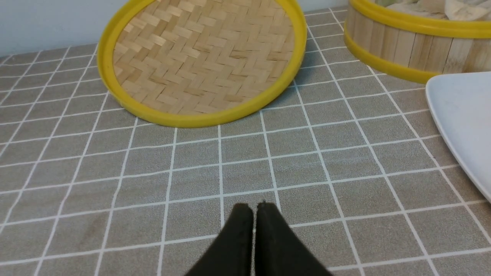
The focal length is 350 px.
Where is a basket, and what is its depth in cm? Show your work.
Location: (398, 50)
Opposite edges: (411, 81), (423, 17)
Size in the image = √((423 - 411)² + (81 - 17)²) = 65 px
Real size ≈ 7.1 cm
Depth = focal length · real size / size in the image = 350 · 7.1 / 65 = 38.2 cm
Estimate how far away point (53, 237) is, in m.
0.282
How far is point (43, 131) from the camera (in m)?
0.391
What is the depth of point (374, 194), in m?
0.286
